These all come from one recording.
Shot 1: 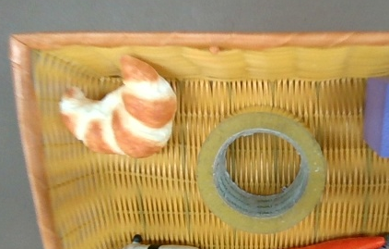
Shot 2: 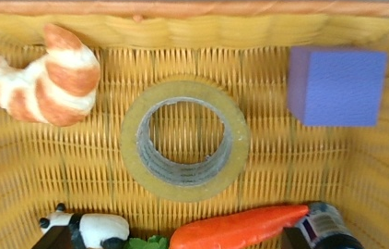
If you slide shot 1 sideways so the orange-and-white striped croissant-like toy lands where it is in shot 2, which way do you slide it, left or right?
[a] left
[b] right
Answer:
[a] left
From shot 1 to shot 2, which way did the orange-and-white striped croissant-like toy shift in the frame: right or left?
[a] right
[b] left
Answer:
[b] left
